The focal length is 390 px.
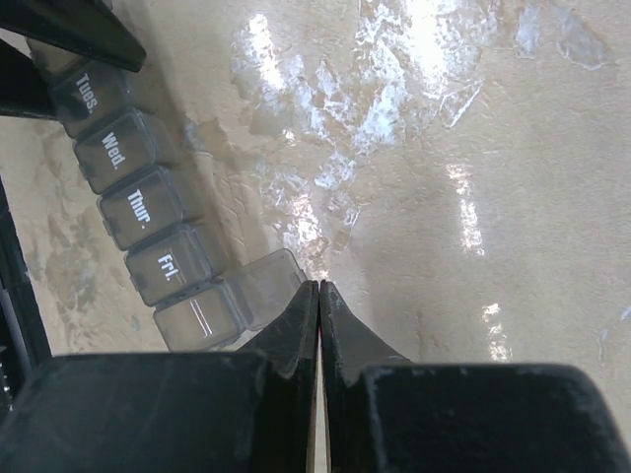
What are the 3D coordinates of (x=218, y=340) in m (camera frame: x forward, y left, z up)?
(0.174, 0.047, -0.044)

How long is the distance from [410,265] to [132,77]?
155mm

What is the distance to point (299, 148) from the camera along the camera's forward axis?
195 mm

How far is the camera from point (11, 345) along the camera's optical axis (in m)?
0.264

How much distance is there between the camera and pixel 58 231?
239 millimetres

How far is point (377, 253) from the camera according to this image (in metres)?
0.191

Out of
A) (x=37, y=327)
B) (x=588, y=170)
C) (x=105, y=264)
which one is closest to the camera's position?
(x=588, y=170)

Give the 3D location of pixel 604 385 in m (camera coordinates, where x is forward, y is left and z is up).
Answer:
(0.172, -0.127, -0.064)

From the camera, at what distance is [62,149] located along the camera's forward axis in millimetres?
231

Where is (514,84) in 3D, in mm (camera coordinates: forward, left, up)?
(169, -84, 70)

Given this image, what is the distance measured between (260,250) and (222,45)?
4.27 inches

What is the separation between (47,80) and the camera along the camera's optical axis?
178mm

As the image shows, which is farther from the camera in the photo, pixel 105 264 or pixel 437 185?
pixel 105 264

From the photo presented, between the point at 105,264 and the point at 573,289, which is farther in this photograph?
the point at 105,264

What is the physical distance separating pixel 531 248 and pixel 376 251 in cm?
7.0

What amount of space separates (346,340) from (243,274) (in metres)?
0.108

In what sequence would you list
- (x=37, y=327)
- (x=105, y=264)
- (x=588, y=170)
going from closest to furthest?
(x=588, y=170), (x=105, y=264), (x=37, y=327)

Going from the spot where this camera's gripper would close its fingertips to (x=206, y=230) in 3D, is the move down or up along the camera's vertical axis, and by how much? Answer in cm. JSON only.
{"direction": "up", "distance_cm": 2.4}

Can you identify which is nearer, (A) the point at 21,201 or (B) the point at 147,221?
(B) the point at 147,221

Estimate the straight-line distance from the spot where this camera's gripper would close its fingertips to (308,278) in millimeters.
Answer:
53

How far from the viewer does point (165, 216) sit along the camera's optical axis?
17.1 centimetres

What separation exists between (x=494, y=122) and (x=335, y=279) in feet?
0.341

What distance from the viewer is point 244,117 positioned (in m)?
0.201

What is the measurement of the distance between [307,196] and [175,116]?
87 millimetres

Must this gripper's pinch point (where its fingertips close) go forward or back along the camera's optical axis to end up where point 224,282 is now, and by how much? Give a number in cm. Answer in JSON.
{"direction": "forward", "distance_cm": 2.6}

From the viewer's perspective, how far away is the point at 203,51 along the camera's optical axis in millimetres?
203

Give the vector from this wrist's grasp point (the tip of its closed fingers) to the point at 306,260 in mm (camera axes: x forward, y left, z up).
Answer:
(51, 7, 9)
